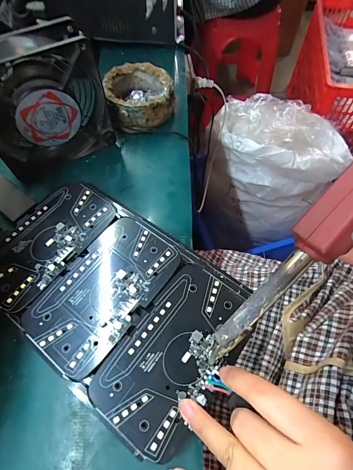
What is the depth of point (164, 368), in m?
0.214
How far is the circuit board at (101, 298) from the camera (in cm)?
23.8
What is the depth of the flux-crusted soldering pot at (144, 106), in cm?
34.9
